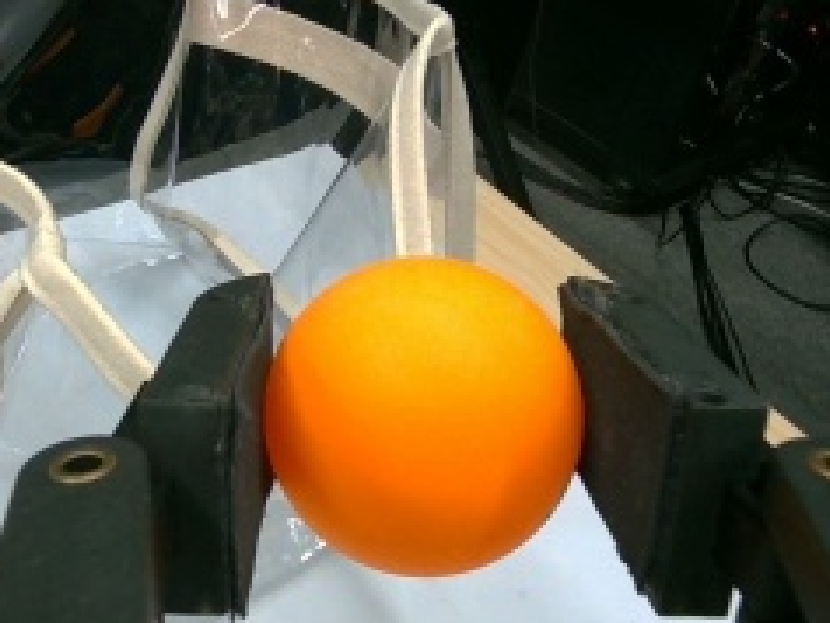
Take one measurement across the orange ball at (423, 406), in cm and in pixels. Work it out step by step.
Actual span ≈ 3.8 cm
Endpoints: (423, 260), (423, 575)
Apparent span = 575 − 260 = 315 px
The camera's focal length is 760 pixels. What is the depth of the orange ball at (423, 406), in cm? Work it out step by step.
Depth = focal length × actual span ÷ apparent span = 760 × 3.8 ÷ 315 = 9.2 cm
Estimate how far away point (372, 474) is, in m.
0.084
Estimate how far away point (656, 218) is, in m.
1.609
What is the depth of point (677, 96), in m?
1.457
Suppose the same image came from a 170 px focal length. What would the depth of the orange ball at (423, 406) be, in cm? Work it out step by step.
Depth = focal length × actual span ÷ apparent span = 170 × 3.8 ÷ 315 = 2.1 cm
